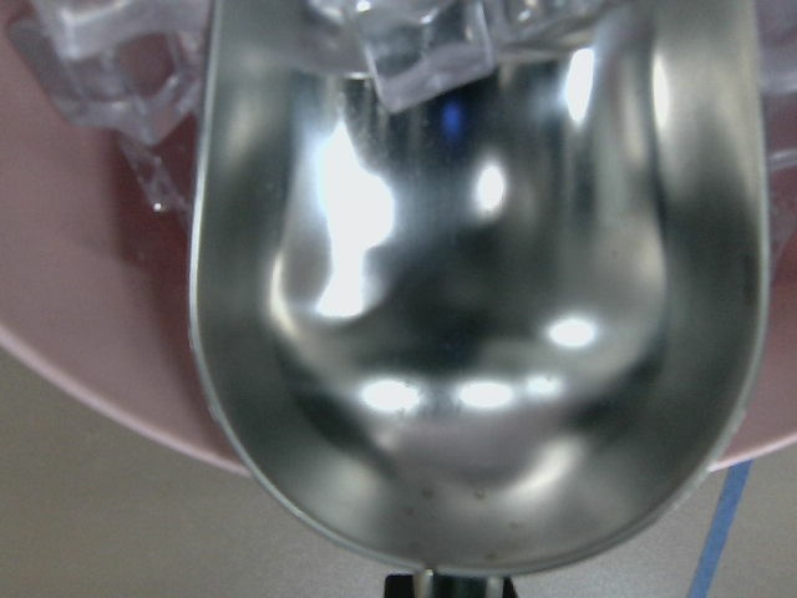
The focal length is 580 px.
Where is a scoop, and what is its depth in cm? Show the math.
Position in the image: (480, 304)
Opposite edges: (191, 289), (766, 289)
Span in the image = 766 - 191 = 575 px
Physical span ≈ 10.5 cm
Distance from the camera = focal length * physical span / span in the image = 580 * 10.5 / 575 = 10.6 cm
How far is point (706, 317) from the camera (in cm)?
10.5
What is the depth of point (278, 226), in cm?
10.9
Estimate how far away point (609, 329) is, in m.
0.11
